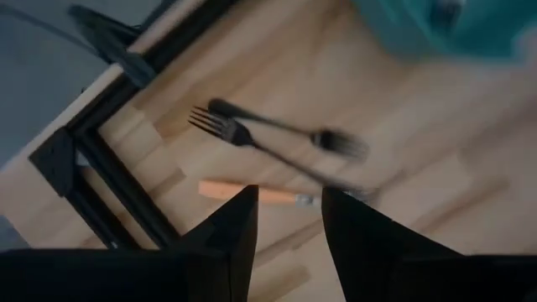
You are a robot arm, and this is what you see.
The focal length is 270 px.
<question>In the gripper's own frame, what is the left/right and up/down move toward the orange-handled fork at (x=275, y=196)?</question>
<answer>left: 0.5 centimetres; down: 9.4 centimetres</answer>
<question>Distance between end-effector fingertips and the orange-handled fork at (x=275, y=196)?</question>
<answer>19.8 centimetres</answer>
